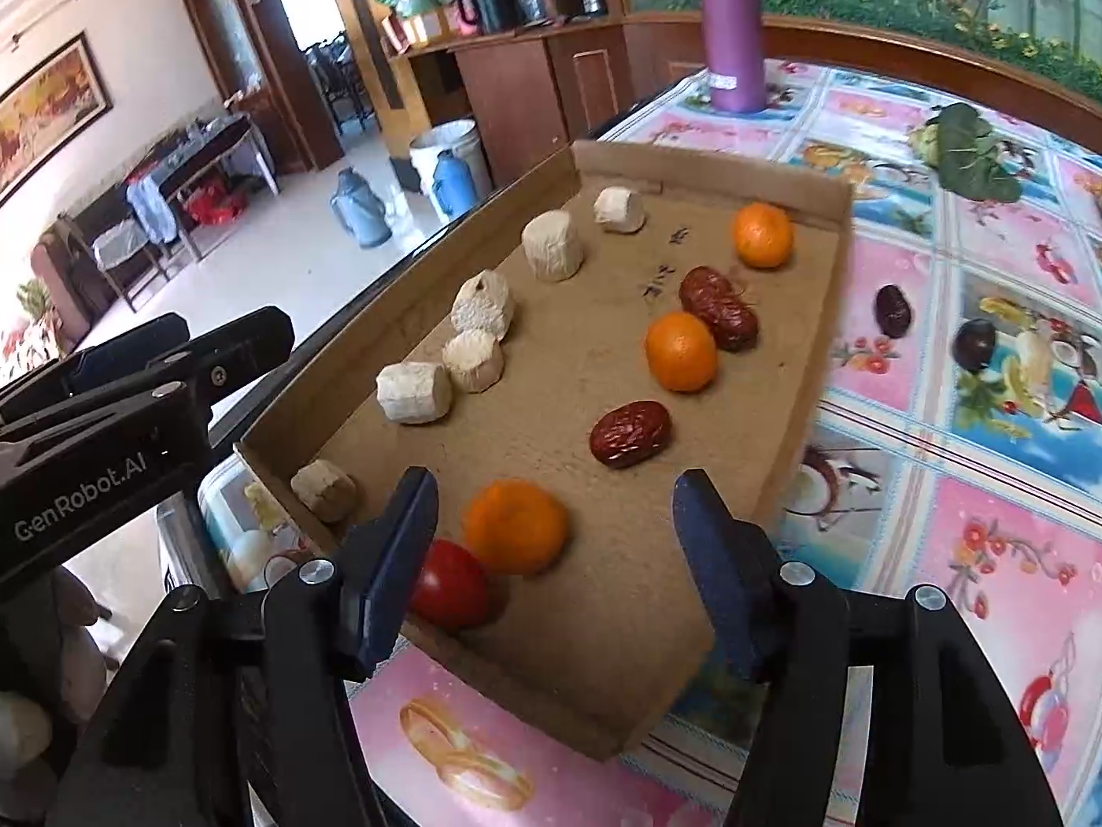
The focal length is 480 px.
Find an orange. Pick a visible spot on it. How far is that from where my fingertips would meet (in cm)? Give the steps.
Where the fingertips would meet: at (557, 482), depth ≈ 12.9 cm
Orange: at (515, 525), depth ≈ 15.1 cm
Forward = object depth − fingertip depth = 15.1 − 12.9 = 2.2 cm
Right of the fingertips ≈ -1.3 cm
Down from the fingertips ≈ 2.1 cm
Straight-line distance = √(forward² + right² + down²) = √(2.2² + (-1.3)² + 2.1²) = 3.3 cm
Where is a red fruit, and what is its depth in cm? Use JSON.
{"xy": [451, 584], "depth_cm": 13.9}
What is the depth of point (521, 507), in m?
0.155
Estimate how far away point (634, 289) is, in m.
0.256
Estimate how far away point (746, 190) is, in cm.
28.1
